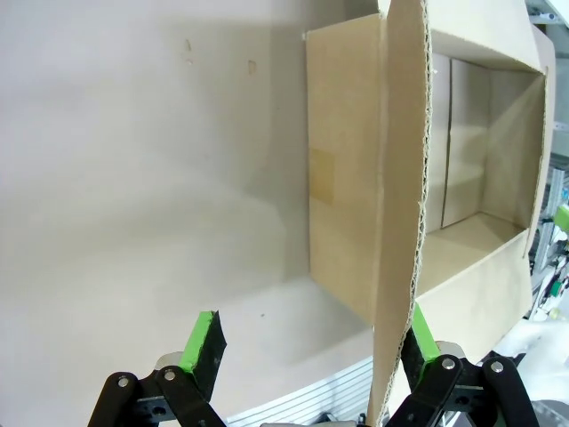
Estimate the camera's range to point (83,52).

18.6 centimeters.

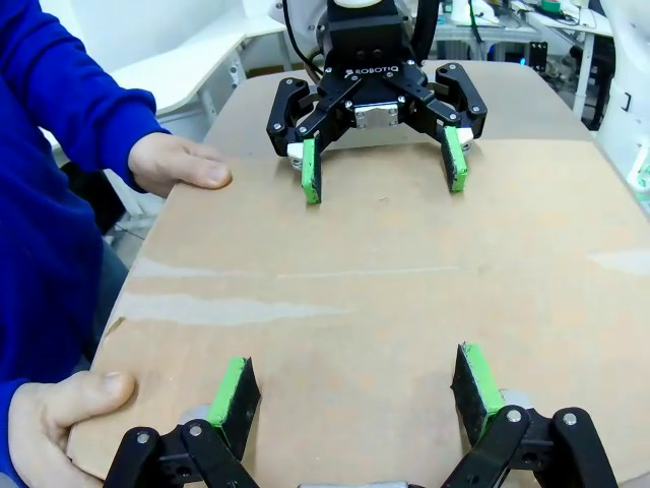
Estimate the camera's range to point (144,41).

151.1 centimeters.

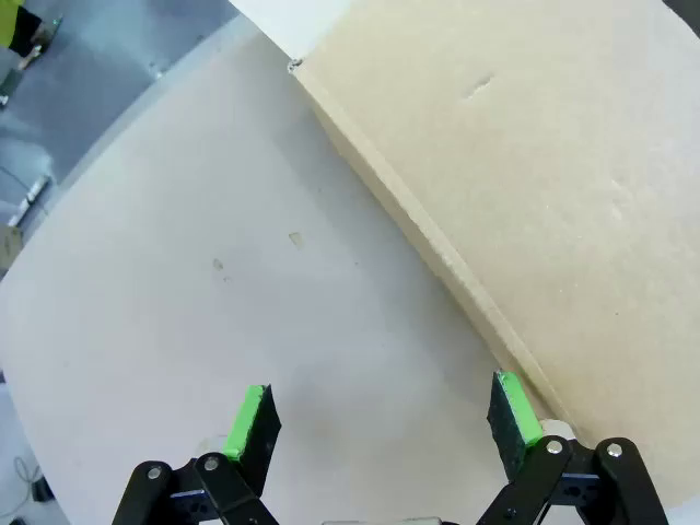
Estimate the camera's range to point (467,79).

13.9 centimeters.

